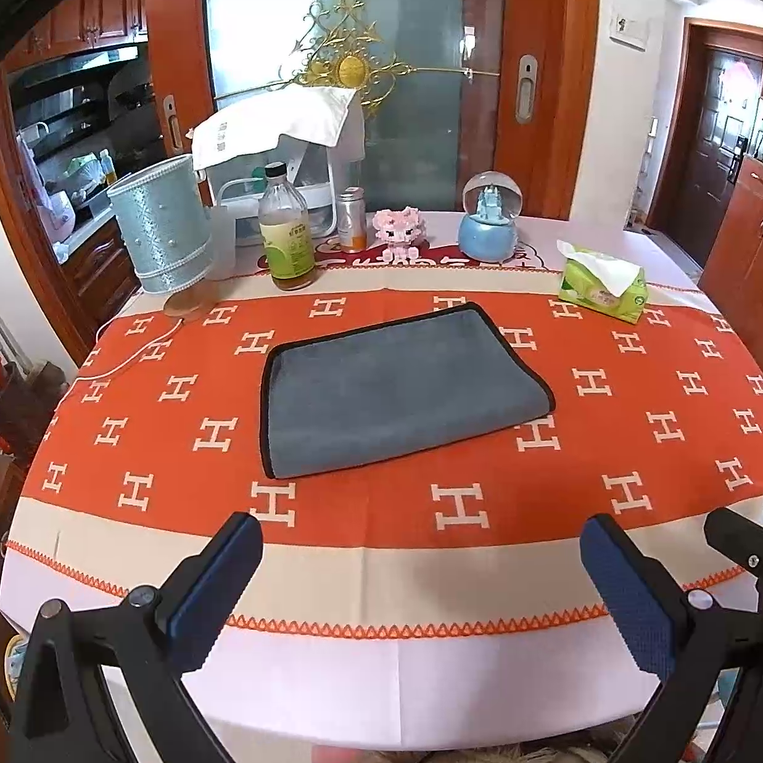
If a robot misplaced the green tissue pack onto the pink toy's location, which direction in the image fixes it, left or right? Right
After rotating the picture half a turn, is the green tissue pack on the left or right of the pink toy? Left
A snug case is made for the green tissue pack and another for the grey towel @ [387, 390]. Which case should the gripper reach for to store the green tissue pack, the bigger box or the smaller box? The smaller box
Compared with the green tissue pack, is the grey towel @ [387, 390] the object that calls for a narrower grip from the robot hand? No
